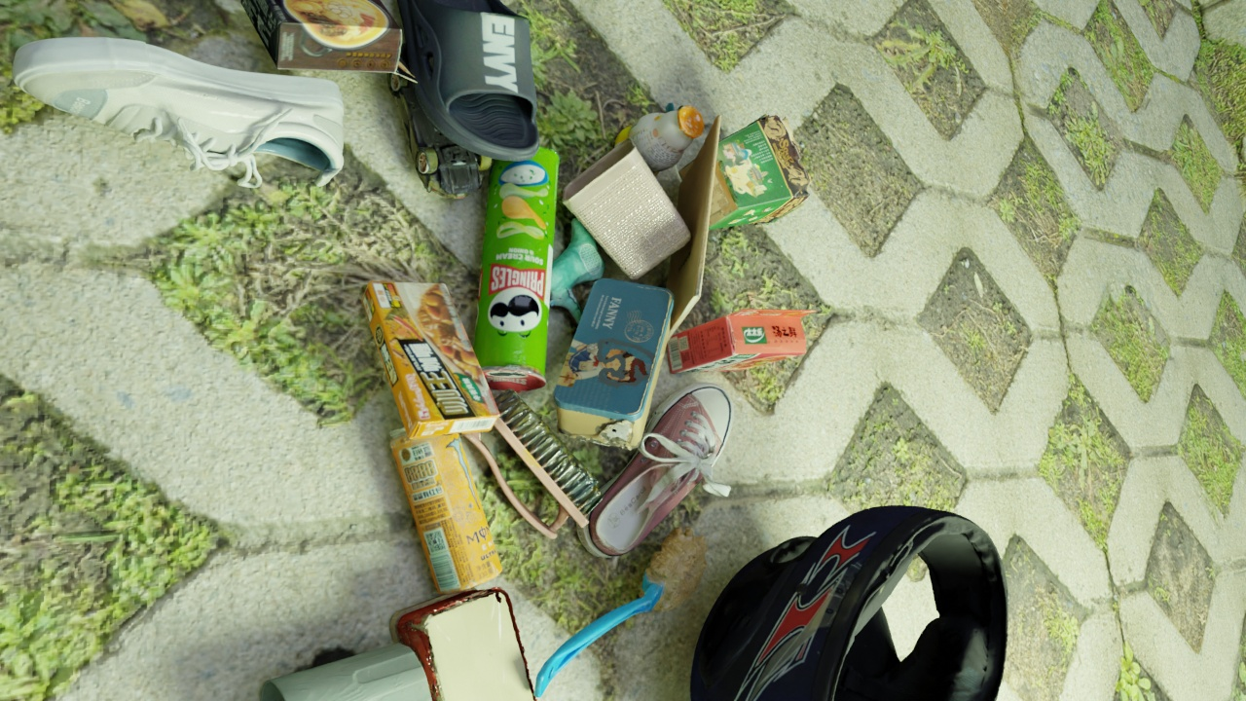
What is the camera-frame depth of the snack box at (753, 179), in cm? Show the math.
Edge pixels: (765, 115), (765, 222)
Real size across the view ≈ 12.6 cm
Size in the image = 222 - 115 = 107 px
Focal length ≈ 890 px
Depth = focal length × real size / size in the image = 890 × 12.6 / 107 = 104.8 cm
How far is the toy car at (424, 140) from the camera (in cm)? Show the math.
Edge pixels: (388, 81), (481, 184)
Real size across the view ≈ 13.2 cm
Size in the image = √((481 - 388)² + (184 - 81)²) = 139 px
Depth = focal length × real size / size in the image = 890 × 13.2 / 139 = 84.5 cm
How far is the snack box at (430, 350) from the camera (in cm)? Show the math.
Edge pixels: (402, 282), (456, 433)
Real size across the view ≈ 13.8 cm
Size in the image = √((456 - 402)² + (433 - 282)²) = 160 px
Depth = focal length × real size / size in the image = 890 × 13.8 / 160 = 76.8 cm
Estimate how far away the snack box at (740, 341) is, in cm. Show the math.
Edge pixels: (667, 352), (804, 329)
Real size across the view ≈ 15.0 cm
Size in the image = √((804 - 667)² + (352 - 329)²) = 139 px
Depth = focal length × real size / size in the image = 890 × 15.0 / 139 = 96.0 cm
